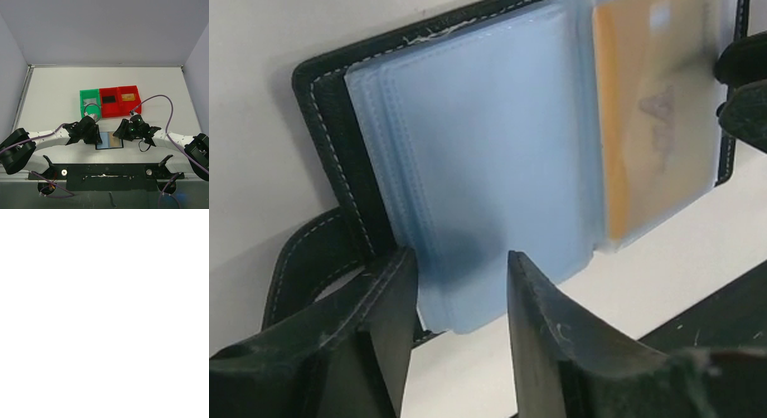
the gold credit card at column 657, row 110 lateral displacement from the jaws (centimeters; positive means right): +7
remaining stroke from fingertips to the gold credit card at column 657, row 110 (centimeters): 5
